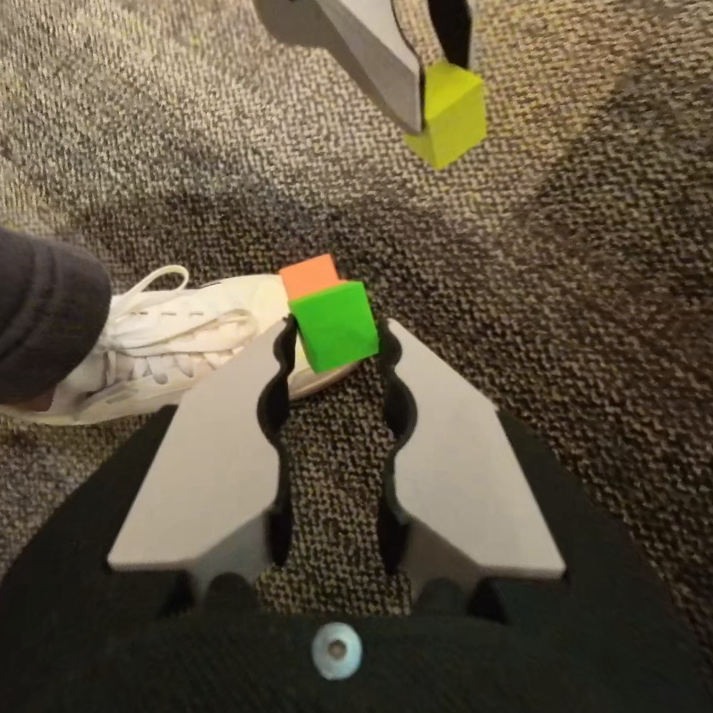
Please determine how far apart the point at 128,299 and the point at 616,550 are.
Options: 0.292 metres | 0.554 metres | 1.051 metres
0.292 metres

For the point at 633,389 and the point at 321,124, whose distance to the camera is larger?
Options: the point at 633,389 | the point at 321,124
the point at 321,124

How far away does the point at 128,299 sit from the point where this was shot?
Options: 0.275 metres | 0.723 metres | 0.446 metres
0.275 metres

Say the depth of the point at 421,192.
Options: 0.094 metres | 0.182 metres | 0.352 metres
0.352 metres

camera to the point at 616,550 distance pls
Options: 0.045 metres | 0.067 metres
0.067 metres

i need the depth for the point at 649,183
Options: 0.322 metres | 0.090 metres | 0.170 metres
0.322 metres

